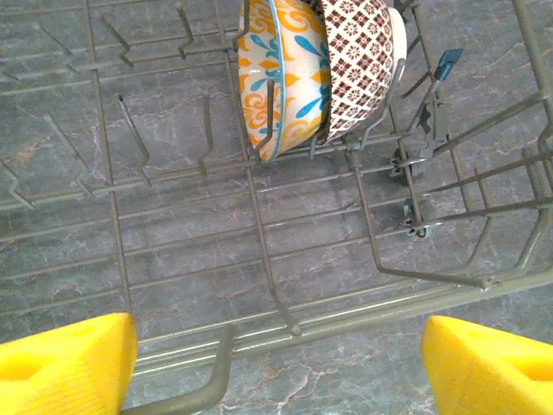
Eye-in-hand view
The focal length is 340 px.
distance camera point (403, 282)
The camera is 277 mm from point (403, 282).
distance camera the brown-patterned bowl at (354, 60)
The camera is 190 mm from the brown-patterned bowl at (354, 60).
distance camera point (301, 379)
The camera is 284 mm from point (301, 379).
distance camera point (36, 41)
The camera is 311 mm from point (36, 41).
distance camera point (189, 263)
The camera is 292 mm from point (189, 263).
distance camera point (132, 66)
The camera is 315 mm from point (132, 66).
